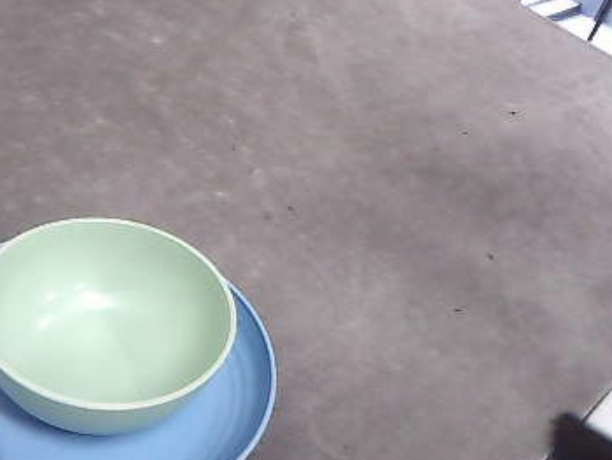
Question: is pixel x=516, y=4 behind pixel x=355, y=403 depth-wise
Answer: yep

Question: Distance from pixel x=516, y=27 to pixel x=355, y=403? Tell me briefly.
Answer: My estimate is 68.7 centimetres.

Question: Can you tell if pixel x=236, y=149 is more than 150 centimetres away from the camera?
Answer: nope

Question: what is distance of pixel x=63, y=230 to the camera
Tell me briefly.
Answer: Close to 45.3 centimetres.

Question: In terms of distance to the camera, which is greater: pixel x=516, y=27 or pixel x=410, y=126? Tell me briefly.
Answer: Pixel x=516, y=27 is more distant.

